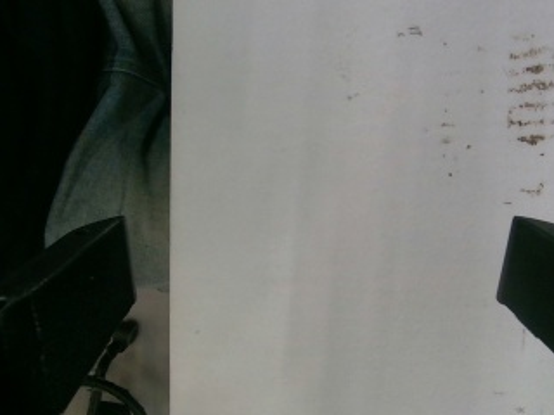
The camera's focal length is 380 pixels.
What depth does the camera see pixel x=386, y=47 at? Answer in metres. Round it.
approx. 0.24 m

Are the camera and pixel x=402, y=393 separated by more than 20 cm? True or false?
true

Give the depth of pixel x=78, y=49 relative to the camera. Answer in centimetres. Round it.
approx. 33 cm

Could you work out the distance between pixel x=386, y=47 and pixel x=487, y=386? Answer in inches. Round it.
approx. 9 in

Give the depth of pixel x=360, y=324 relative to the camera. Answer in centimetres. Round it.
approx. 25 cm

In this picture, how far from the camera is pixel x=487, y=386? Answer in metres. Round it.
approx. 0.24 m

